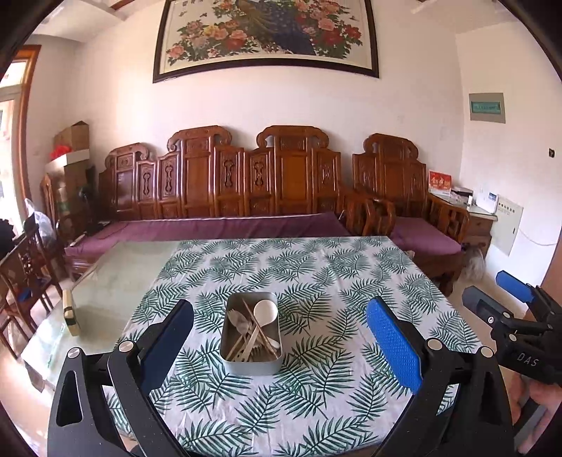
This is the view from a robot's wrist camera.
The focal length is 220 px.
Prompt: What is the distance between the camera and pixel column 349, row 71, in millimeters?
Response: 1204 millimeters

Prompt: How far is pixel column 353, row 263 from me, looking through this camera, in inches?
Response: 29.3 inches

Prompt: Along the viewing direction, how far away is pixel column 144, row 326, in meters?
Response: 0.449 meters

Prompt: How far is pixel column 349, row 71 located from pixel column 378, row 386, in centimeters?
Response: 182.0 centimeters

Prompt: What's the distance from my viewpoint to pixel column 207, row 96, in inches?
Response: 50.5 inches

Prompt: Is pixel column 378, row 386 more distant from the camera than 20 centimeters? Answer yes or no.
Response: Yes

